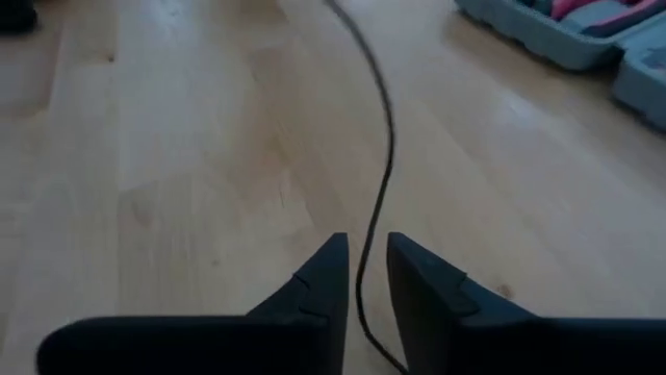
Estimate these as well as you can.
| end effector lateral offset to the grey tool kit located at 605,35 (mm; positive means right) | 147 |
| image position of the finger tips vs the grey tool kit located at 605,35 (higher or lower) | lower |
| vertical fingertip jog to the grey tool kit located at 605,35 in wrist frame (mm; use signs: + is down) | -71 |
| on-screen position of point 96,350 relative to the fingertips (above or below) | below |
